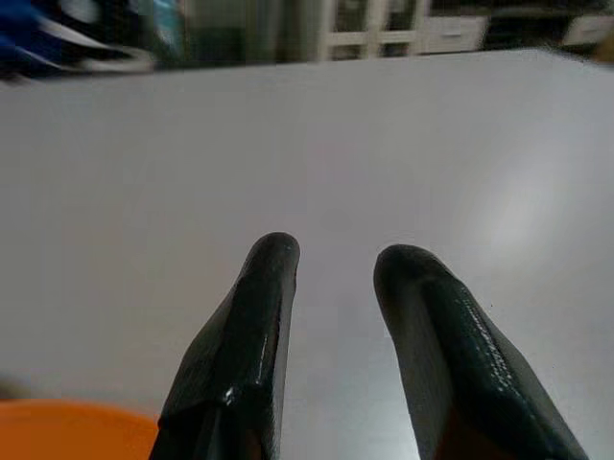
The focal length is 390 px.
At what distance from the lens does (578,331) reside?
0.24 meters

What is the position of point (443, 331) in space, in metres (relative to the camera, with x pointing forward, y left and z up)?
(0.066, -0.023, -0.017)

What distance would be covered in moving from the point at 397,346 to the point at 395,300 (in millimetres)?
11

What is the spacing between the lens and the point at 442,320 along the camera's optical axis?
0.07m

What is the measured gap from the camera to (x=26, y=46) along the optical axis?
63.1 centimetres

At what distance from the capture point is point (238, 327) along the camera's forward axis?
6.5 centimetres

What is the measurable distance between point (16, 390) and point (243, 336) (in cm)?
18.8

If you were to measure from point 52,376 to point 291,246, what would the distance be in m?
0.17

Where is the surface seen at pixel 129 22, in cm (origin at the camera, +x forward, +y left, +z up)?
(87.5, 40.4, 46.8)

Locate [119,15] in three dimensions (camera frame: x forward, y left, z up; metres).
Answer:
(0.857, 0.417, 0.474)

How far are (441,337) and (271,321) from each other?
29 mm

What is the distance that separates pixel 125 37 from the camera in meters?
0.84

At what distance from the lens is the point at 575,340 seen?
23.1 cm

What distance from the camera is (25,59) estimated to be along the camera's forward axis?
612 mm

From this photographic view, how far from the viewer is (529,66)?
844 mm

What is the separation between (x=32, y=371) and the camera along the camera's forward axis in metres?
0.20

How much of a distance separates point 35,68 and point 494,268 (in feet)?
2.31
